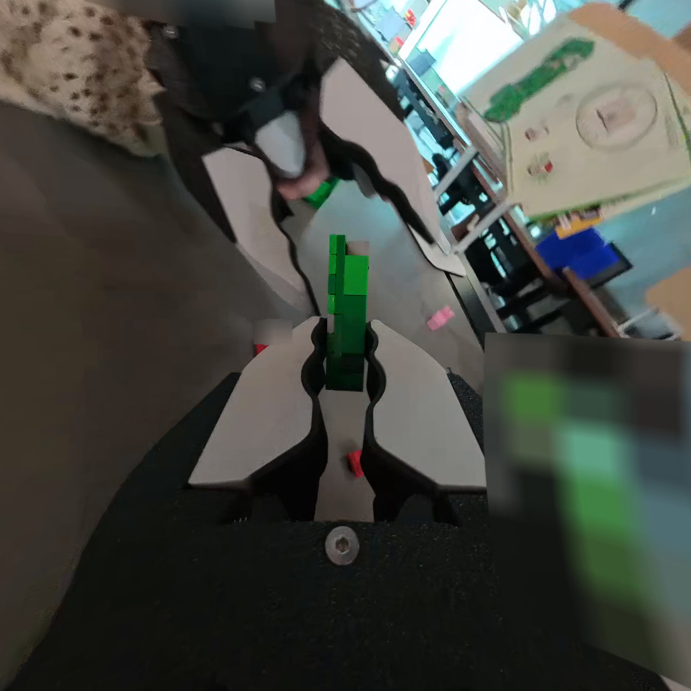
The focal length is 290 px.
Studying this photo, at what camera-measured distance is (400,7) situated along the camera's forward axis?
4.67 m

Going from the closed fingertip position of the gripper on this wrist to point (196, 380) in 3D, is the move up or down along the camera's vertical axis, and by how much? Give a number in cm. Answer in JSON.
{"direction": "down", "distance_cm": 2.9}

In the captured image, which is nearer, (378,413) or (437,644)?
(437,644)

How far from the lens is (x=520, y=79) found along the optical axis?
0.48 meters

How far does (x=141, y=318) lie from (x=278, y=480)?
5.60 inches

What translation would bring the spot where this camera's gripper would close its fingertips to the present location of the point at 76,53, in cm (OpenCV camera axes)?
(-14.4, -14.6, 1.1)

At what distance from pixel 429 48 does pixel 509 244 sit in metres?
5.26

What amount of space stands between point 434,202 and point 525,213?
0.33 m

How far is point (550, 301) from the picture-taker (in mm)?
2093

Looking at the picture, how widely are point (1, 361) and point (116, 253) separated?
7.9cm

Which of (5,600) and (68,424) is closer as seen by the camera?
(5,600)

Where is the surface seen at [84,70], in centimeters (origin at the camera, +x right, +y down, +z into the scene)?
(-14.3, -15.1, 15.9)

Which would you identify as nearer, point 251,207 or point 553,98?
point 251,207

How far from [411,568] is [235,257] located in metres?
0.23

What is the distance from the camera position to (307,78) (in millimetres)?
142

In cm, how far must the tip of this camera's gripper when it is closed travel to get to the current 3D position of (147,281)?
12.4

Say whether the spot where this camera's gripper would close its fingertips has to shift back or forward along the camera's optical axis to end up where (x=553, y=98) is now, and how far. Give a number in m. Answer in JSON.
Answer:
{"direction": "forward", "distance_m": 0.297}

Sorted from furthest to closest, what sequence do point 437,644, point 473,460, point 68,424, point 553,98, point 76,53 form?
point 553,98 > point 76,53 > point 68,424 > point 473,460 > point 437,644

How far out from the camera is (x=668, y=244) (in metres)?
2.78

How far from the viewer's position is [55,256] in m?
0.15

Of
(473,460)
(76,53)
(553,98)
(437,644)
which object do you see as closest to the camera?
(437,644)

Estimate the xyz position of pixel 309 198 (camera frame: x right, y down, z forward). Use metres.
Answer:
(-0.041, -0.169, 0.331)

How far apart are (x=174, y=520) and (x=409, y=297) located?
1.208 feet

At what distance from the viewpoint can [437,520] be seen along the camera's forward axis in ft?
0.21

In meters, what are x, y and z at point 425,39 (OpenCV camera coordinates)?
(1.332, -5.091, 4.822)

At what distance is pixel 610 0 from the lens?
3.02m

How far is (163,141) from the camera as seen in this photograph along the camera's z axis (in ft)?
0.65
